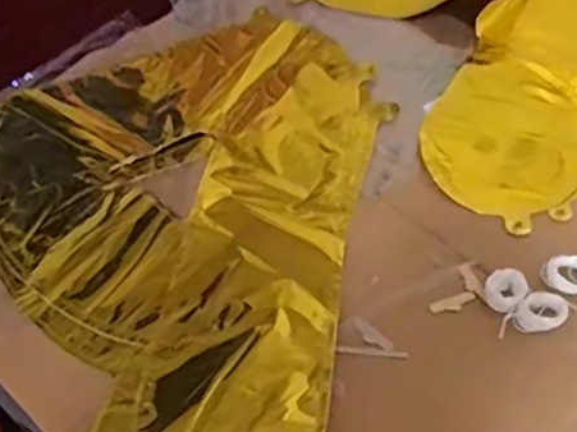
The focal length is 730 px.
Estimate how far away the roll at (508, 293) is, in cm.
43.0
